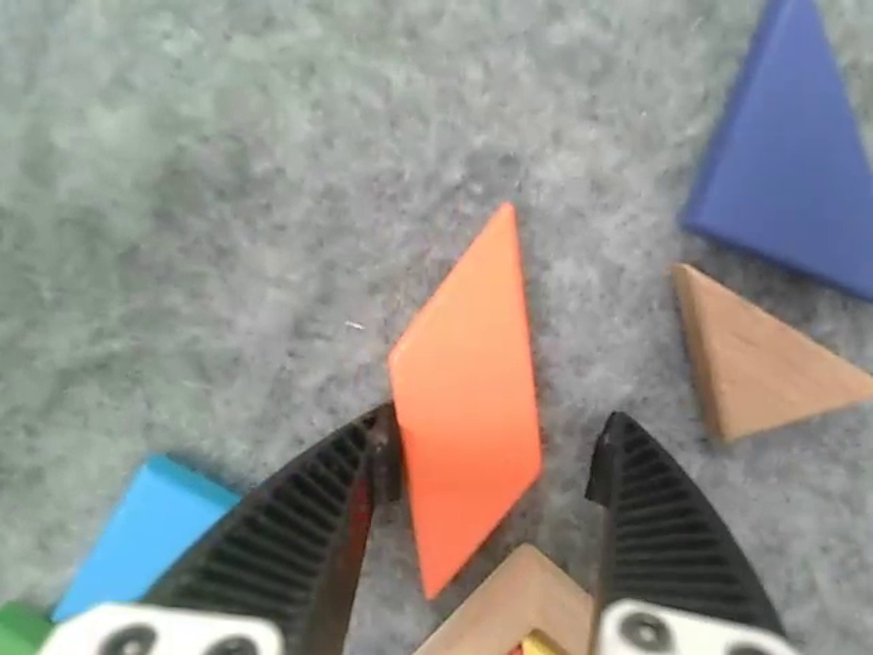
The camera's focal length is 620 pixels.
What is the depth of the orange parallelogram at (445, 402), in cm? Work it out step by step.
Physical span: about 2.7 cm
Opposite edges: (395, 409), (536, 392)
Span in pixels = sqrt((536 - 395)^2 + (409 - 392)^2) = 142 px
Depth = focal length * physical span / span in pixels = 620 * 2.7 / 142 = 11.8 cm
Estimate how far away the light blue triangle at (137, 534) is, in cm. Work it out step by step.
Physical span: about 3.9 cm
Opposite edges: (52, 618), (199, 474)
Span in pixels = sqrt((199 - 52)^2 + (618 - 474)^2) = 206 px
Depth = focal length * physical span / span in pixels = 620 * 3.9 / 206 = 11.7 cm
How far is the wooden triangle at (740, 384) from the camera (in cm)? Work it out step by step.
Physical span: about 2.5 cm
Opposite edges: (713, 430), (779, 320)
Span in pixels = sqrt((779 - 713)^2 + (430 - 320)^2) = 128 px
Depth = focal length * physical span / span in pixels = 620 * 2.5 / 128 = 12.1 cm
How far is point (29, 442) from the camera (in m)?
0.12
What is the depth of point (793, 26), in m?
0.12
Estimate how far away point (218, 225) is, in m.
0.12
